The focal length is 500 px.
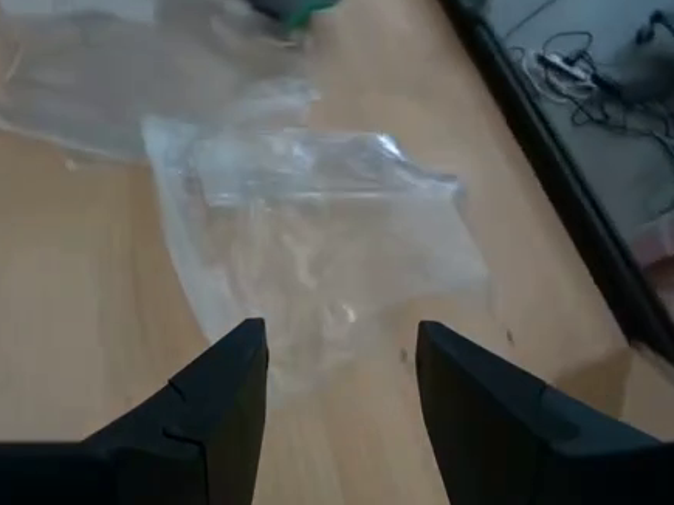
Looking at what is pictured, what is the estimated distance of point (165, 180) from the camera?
0.249m

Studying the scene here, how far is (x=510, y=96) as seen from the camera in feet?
1.301

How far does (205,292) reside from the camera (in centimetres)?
22.9

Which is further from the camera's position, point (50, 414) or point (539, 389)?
point (50, 414)

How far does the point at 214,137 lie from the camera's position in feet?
0.901

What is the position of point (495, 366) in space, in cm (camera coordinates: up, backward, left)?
(-1.8, -8.3, -2.5)

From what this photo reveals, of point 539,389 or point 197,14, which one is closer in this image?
point 539,389

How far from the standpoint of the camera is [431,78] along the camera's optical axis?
0.387 metres

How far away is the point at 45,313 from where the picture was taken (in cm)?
19.4

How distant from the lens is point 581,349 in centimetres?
30.9

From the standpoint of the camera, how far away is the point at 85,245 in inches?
8.49

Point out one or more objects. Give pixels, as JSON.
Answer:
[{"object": "clear bag", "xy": [315, 222]}]

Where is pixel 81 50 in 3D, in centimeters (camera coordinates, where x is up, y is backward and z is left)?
(11.2, -26.6, 14.2)

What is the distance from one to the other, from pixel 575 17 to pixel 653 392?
8.480 ft

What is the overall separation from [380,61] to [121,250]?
9.51 inches

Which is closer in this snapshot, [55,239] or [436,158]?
[55,239]

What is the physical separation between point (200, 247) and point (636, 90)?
240.8 cm

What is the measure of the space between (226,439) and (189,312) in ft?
0.529
